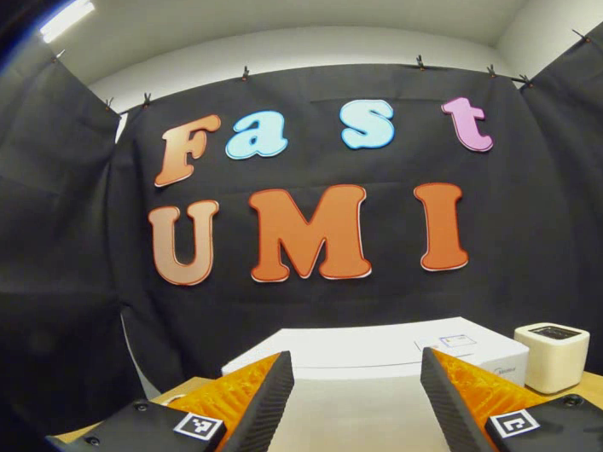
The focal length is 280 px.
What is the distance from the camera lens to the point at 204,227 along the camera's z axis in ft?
2.86

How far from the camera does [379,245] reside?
29.73 inches

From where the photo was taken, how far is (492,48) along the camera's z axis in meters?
1.24

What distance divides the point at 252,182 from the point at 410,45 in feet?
4.81

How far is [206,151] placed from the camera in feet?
3.12

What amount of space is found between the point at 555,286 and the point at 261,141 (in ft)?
3.69

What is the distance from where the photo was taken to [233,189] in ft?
2.90

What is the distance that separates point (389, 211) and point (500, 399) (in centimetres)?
74.3

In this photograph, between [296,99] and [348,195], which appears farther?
[296,99]

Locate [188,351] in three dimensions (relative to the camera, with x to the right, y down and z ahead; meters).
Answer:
(-0.436, 0.506, 0.846)

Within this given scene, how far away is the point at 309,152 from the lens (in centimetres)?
88.3

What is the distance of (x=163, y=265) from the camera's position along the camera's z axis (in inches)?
34.61

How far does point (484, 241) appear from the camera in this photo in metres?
0.68

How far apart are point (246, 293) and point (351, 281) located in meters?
0.32

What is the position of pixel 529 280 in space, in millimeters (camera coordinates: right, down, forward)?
(672, 182, 590)

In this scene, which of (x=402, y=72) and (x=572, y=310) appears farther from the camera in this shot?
(x=402, y=72)
